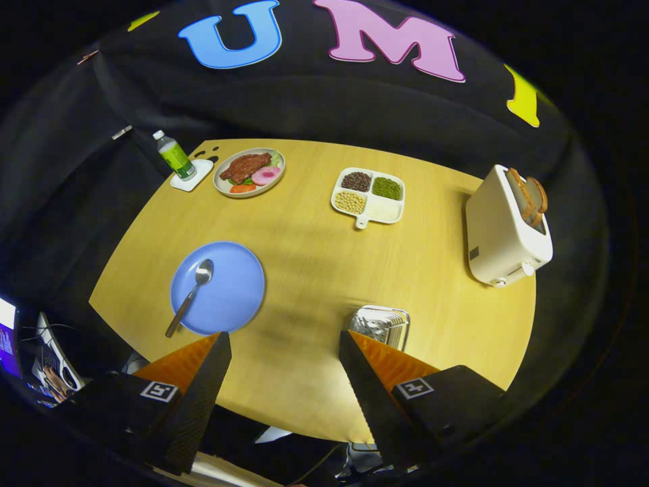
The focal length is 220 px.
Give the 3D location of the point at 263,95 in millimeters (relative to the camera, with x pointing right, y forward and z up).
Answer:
(-161, 531, 541)

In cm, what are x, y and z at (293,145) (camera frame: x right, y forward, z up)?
(-8.8, 65.8, 36.9)

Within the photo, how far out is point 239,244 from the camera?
412 millimetres

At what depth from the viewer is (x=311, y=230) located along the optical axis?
45.8 centimetres

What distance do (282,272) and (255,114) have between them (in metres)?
0.62

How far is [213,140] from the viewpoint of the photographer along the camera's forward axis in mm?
750

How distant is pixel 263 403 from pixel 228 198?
544 millimetres

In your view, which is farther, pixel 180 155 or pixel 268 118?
pixel 268 118

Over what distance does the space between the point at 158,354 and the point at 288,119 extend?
2.746 ft

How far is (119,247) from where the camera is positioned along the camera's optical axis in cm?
46.5

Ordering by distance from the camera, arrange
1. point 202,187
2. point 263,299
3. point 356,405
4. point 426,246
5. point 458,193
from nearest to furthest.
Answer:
point 356,405 → point 263,299 → point 426,246 → point 458,193 → point 202,187

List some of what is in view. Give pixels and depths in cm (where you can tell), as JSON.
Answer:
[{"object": "wire cutlery holder", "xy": [382, 323]}, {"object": "green bottle", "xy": [175, 155], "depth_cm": 49.8}, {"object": "white toaster", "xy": [506, 230]}, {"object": "blue plate", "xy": [234, 297], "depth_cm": 37.4}, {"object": "spoon", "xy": [190, 296], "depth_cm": 36.3}]

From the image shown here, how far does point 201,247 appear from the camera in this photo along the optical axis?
41.2cm

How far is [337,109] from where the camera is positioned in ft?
1.82

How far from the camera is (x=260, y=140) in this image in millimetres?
703

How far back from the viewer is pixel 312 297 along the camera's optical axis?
1.240 ft

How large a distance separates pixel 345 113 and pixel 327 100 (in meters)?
0.07
